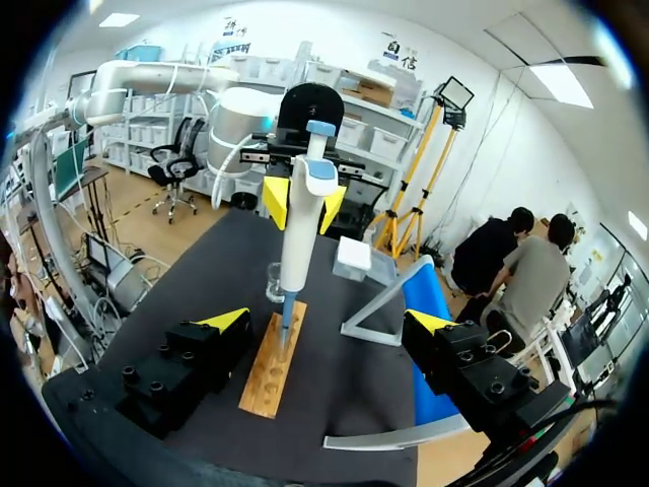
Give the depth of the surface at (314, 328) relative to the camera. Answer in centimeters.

48.1cm.

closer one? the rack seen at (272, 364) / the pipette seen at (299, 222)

The pipette.

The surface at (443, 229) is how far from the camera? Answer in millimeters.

2468mm.

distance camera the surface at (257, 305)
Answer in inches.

19.1in.

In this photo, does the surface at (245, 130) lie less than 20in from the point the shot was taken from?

Yes.

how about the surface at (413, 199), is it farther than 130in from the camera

No.

